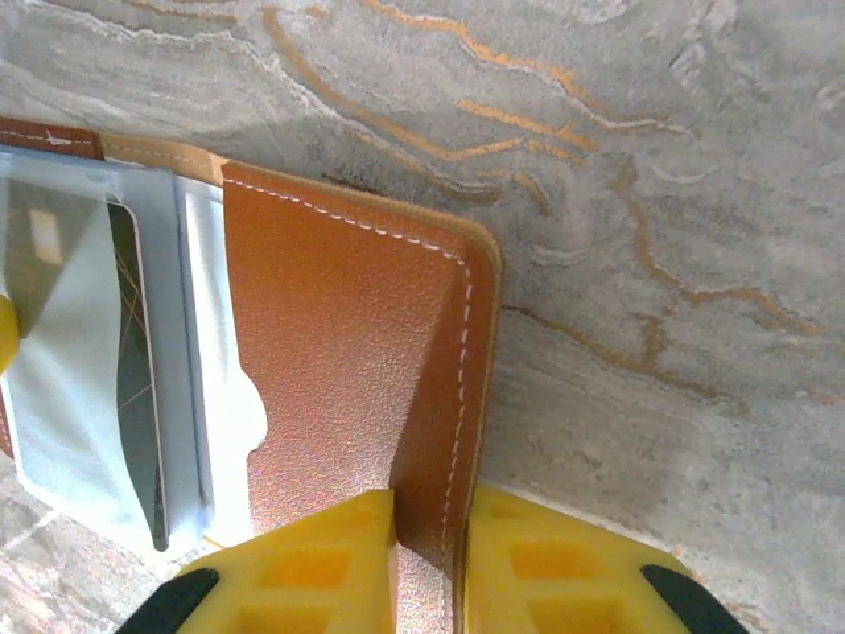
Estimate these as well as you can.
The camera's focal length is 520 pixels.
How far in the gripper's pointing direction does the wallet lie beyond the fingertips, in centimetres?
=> 2.1 centimeters or so.
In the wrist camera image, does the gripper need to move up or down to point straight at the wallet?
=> Up, as the camera sees it.
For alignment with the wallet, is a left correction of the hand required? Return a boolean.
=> true
